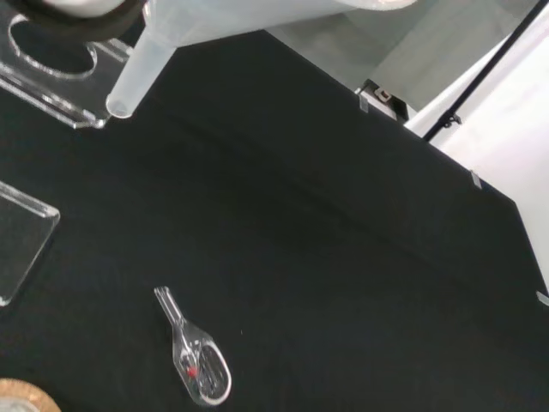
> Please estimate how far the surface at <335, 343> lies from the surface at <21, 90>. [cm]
~39.9 cm
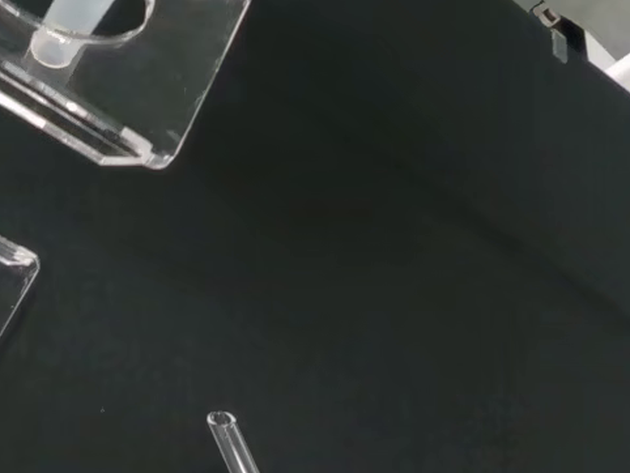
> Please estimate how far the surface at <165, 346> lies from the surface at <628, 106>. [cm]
~64.3 cm
